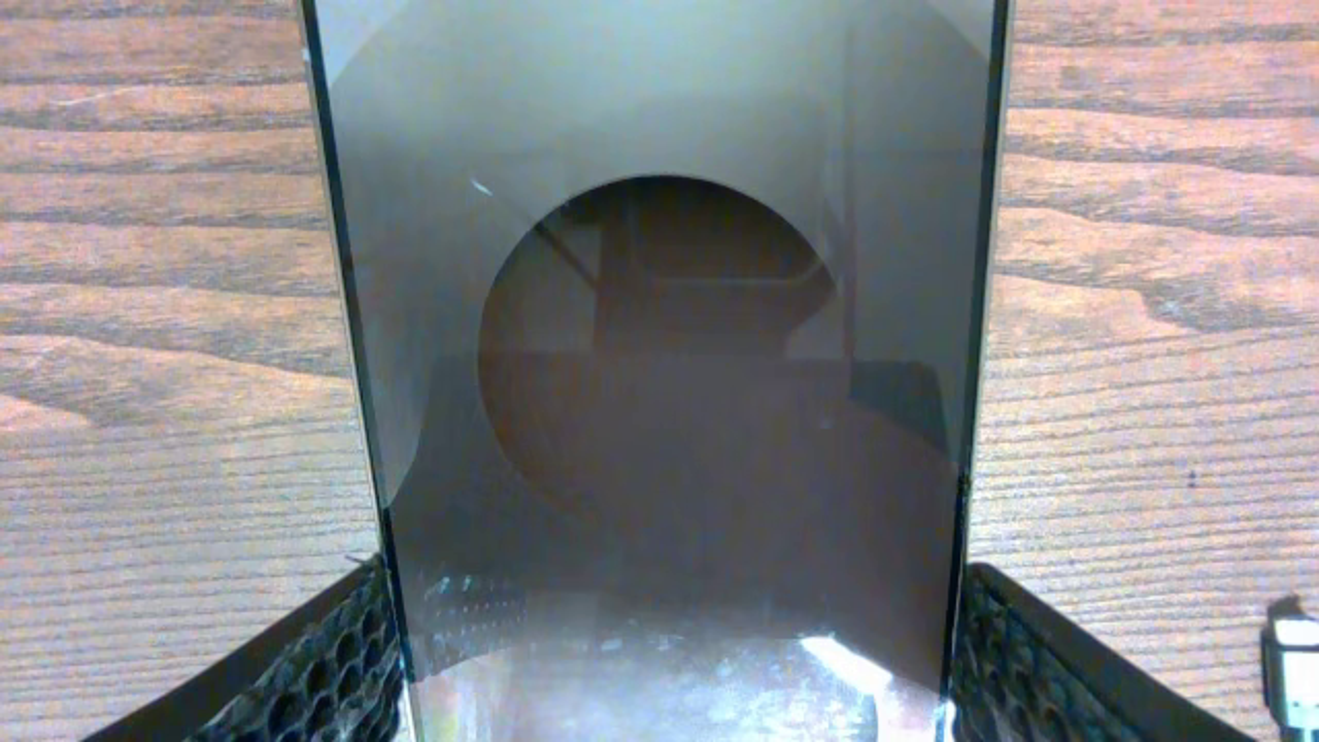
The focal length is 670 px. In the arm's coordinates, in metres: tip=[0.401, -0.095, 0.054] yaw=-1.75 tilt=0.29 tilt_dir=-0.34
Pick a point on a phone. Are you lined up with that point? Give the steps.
Phone: at (615, 557)
Where the gripper would land: (648, 472)
Offset right in the image ≈ -0.007 m
Offset up in the image ≈ 0.008 m, after correcting for the viewing angle (in raw pixels, the point is below the landing spot)
Image right, in the arm's axes = (cos(yaw), sin(yaw)) = (cos(-1.75), sin(-1.75)) = (-0.178, -0.984)
Image up, in the arm's axes = (-sin(yaw), cos(yaw)) = (0.984, -0.178)
Move = offset right × image right + offset up × image up = -0.007 × (-0.178, -0.984) + 0.008 × (0.984, -0.178) = (0.009, 0.005) m
Goal = tip + move = (0.401, -0.095) + (0.009, 0.005) = (0.410, -0.090) m
Length of the move = √(0.009² + 0.005²) = 0.010 m
Lined up (within 0.02 m)? 0.010 < 0.02, so yes
